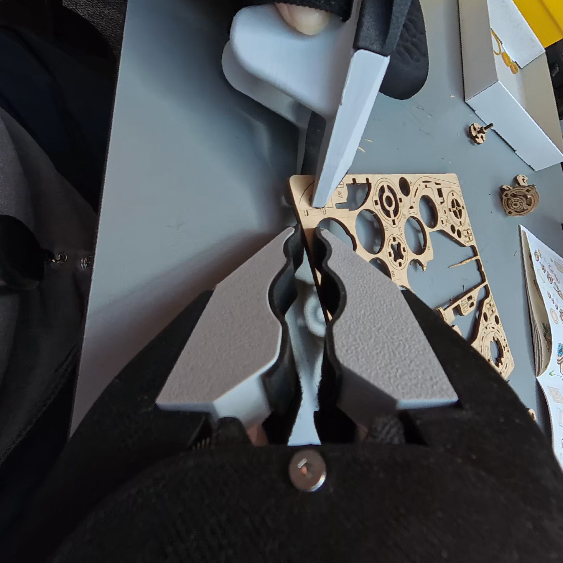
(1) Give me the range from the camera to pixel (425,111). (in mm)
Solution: About 237 mm.
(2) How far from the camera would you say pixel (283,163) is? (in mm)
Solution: Somewhere near 156 mm.
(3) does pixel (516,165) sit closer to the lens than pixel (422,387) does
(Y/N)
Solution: N.
